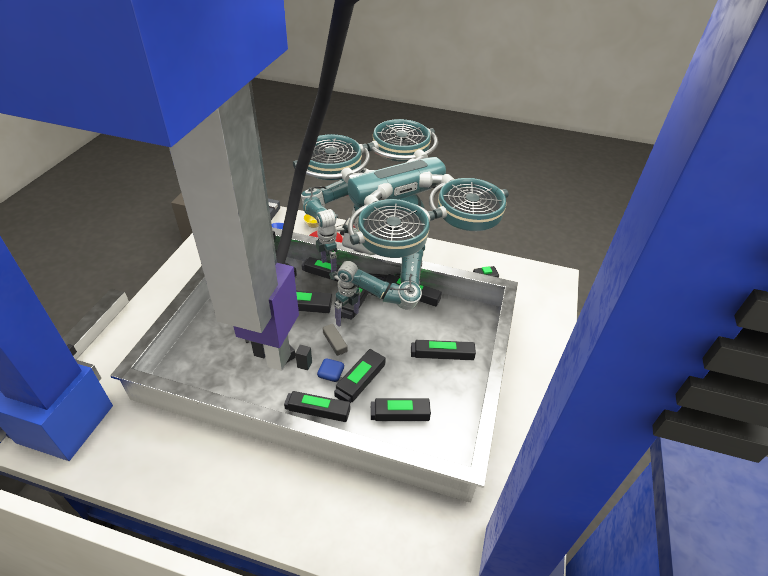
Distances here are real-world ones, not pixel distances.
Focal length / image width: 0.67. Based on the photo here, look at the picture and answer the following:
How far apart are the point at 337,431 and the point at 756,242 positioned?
1.348m

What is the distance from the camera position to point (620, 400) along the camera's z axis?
854 millimetres

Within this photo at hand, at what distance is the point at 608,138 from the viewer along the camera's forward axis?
16.491ft

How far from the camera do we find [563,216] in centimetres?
409.0

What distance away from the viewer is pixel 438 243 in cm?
266.0

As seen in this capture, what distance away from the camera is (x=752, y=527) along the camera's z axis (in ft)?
3.438

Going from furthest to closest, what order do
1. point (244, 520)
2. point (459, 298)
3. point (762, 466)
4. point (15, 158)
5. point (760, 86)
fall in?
point (15, 158)
point (459, 298)
point (244, 520)
point (762, 466)
point (760, 86)

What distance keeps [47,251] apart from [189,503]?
2.703 metres

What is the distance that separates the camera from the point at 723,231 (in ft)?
2.005

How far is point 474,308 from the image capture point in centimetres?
230.7

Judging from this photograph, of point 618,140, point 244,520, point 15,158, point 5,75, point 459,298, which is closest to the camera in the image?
point 5,75

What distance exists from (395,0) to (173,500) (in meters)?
4.600

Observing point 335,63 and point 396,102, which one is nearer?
point 335,63

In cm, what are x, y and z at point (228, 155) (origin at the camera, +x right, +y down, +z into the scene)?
(-30.1, -25.6, 101.2)

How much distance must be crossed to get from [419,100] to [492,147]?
1.038 metres

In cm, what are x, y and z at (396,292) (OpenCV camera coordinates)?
(4.2, 1.5, 176.7)

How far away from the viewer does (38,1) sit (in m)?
0.577

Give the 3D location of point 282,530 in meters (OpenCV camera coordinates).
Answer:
(-0.315, 0.754, 1.627)

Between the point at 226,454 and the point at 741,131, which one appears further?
the point at 226,454

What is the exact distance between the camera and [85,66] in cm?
61.7

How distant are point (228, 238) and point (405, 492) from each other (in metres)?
1.053

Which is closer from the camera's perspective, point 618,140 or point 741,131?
point 741,131

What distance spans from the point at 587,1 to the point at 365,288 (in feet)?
12.870
